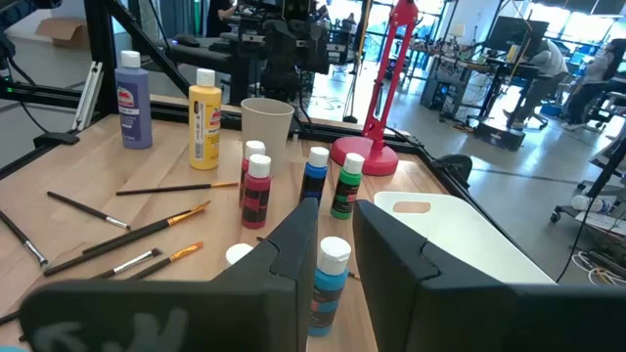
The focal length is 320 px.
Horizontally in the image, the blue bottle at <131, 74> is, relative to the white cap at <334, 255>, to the left.
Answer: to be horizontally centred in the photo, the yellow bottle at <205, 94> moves right.
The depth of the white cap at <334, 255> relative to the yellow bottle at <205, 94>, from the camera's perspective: closer.
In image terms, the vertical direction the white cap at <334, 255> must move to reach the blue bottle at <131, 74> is up.
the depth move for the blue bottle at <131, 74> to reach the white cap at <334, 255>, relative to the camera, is closer
